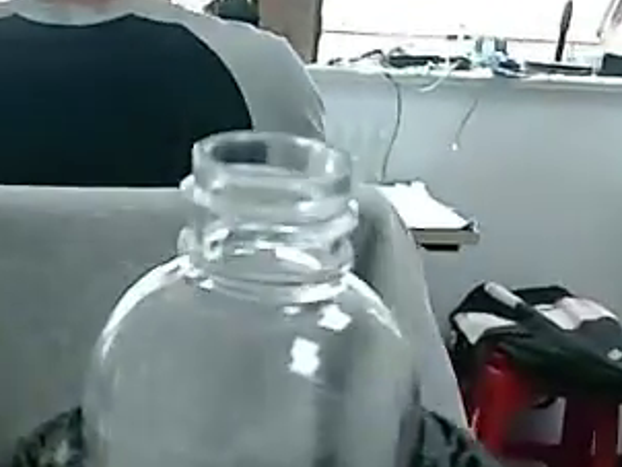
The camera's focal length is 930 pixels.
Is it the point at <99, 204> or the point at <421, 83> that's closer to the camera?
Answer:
the point at <99, 204>
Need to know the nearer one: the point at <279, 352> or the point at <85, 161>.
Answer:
the point at <279, 352>
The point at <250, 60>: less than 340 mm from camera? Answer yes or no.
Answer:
no
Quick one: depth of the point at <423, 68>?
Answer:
2141 mm
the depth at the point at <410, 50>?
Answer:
2230 mm
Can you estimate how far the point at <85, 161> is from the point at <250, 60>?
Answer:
160 mm
